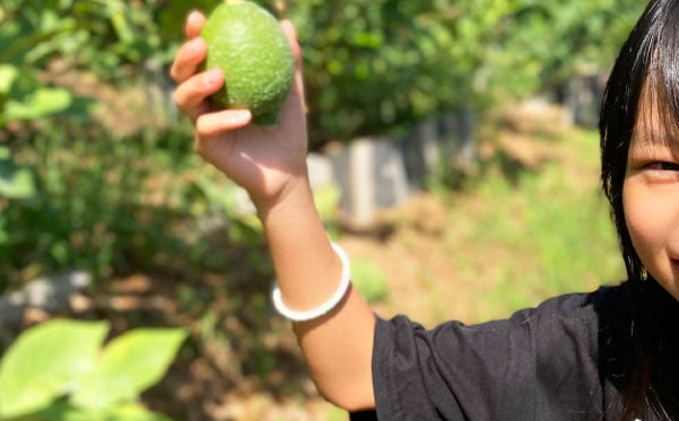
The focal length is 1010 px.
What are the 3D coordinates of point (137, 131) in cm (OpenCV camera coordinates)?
(-81, -32, 409)

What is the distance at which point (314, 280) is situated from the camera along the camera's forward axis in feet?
3.32

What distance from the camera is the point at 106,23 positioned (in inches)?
66.3

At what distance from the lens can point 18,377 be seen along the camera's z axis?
137cm

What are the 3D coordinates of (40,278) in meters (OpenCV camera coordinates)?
(-0.83, 0.19, 2.84)

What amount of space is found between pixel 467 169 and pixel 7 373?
4.00 meters

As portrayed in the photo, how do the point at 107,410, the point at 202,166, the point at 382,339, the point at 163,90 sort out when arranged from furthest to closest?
1. the point at 163,90
2. the point at 202,166
3. the point at 107,410
4. the point at 382,339

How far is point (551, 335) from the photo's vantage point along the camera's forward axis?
3.37 feet

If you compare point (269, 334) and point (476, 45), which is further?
point (476, 45)

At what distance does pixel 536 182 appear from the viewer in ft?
17.2

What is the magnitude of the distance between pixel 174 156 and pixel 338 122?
51.0 inches

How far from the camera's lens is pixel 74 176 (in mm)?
3361

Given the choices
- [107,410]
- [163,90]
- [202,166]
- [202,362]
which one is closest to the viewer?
[107,410]

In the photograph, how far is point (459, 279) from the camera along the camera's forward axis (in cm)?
392

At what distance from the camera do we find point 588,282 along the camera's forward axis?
3.92m

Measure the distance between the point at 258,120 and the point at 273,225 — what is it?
0.37 feet

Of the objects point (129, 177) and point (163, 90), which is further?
point (163, 90)

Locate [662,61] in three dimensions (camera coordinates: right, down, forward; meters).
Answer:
(0.26, -0.12, 0.81)

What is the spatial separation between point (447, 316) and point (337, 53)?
100cm

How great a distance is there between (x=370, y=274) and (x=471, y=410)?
1268 millimetres

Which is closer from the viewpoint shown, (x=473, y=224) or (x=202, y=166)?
(x=202, y=166)

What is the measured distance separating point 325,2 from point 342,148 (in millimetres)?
1187

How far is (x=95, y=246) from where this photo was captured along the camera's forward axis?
3.07m
